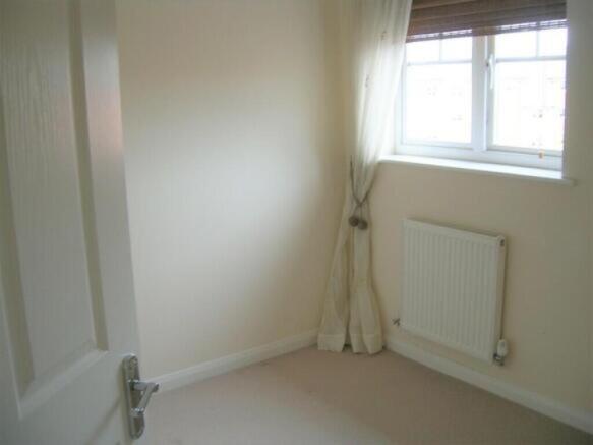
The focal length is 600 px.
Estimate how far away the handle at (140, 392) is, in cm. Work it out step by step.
Edge pixels: (130, 354), (138, 439)
Real size ≈ 14.0 cm
Size in the image = √((138 - 130)² + (439 - 354)²) = 85 px
Depth = focal length · real size / size in the image = 600 · 14.0 / 85 = 98.8 cm
